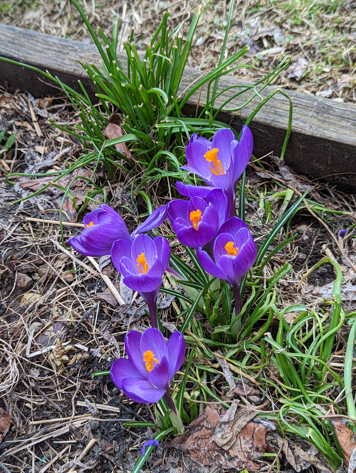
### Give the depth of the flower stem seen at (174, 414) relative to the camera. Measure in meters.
0.357 metres.

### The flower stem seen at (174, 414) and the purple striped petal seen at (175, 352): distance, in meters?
0.063 metres.

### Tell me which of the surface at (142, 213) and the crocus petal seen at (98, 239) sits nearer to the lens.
The crocus petal seen at (98, 239).

